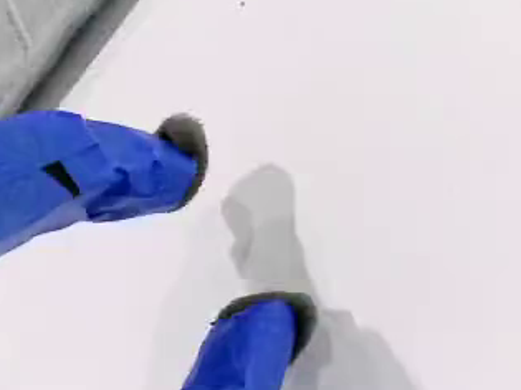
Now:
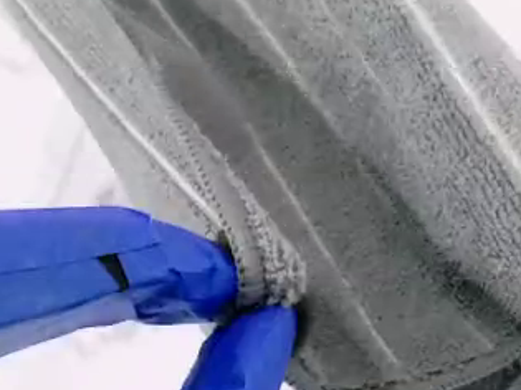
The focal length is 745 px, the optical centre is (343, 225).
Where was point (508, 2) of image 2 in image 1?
out of view
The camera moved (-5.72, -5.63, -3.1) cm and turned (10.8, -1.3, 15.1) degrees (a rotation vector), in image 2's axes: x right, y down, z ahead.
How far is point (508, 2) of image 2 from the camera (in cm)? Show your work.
Match in image 1: out of view, so can't triangulate
Depth ≈ 18.7 cm
